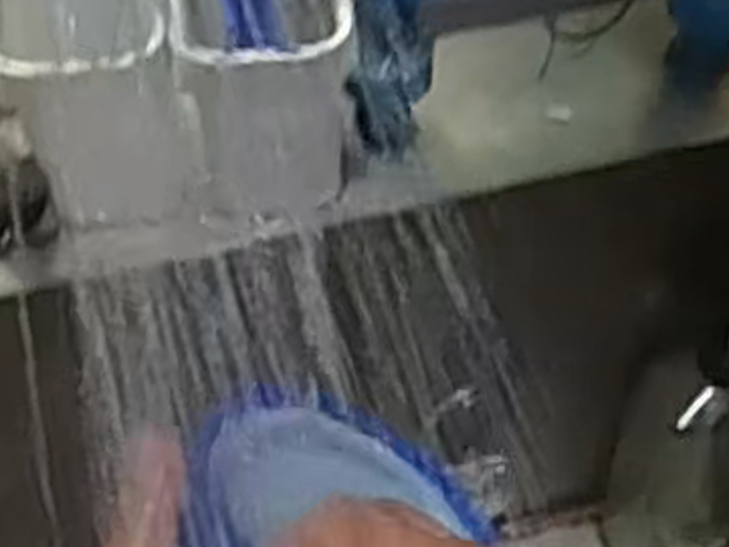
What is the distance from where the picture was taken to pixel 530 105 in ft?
2.220

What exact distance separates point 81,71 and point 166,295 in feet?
0.338

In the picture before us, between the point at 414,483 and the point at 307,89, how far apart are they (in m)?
0.195

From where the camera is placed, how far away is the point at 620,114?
68.8cm

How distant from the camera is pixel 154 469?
1.390ft

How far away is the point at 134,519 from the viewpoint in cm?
42.1

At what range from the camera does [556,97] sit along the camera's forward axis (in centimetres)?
67.7

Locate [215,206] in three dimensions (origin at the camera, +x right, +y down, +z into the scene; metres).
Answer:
(-0.065, -0.030, 0.608)

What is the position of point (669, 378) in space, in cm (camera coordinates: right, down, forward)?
(18.0, 6.2, 79.4)

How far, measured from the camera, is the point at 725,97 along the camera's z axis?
2.291ft

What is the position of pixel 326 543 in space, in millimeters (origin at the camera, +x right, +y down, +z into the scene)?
(-11, 78, 403)

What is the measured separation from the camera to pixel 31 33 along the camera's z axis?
562mm

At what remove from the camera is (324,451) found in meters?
0.502

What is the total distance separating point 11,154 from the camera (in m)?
0.603

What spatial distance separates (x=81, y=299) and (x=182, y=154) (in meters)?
0.075

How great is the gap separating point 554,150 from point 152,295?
0.211 meters

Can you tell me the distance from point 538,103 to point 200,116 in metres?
0.180
